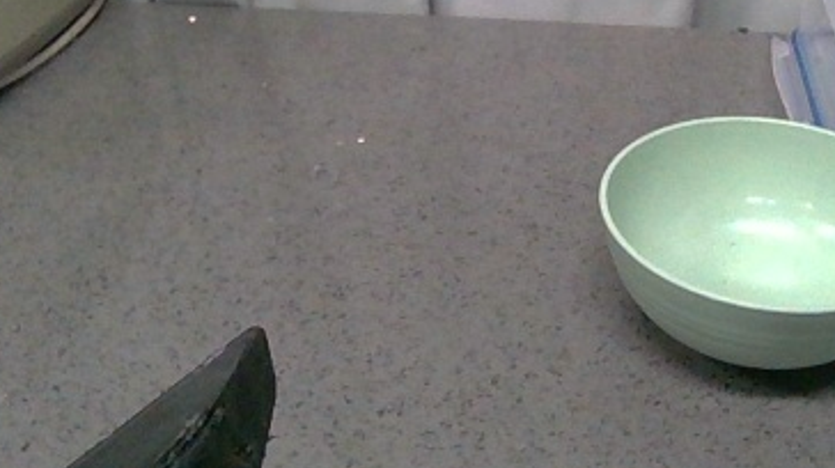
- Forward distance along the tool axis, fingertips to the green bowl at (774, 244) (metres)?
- 0.269 metres.
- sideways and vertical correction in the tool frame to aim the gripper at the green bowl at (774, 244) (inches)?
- 3.7 inches right, then 7.2 inches down.
